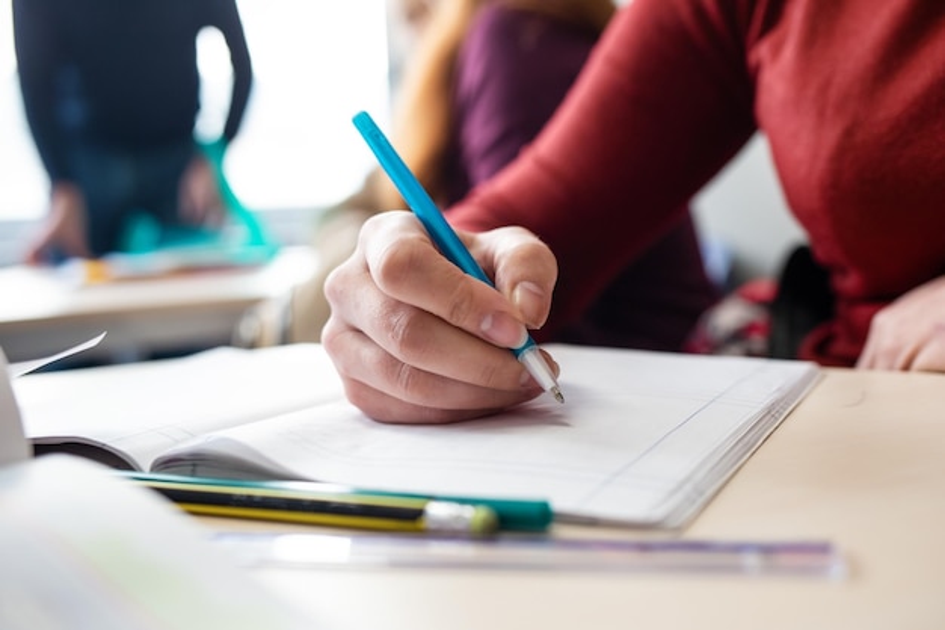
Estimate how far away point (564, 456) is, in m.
0.399
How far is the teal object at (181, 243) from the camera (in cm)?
156.5
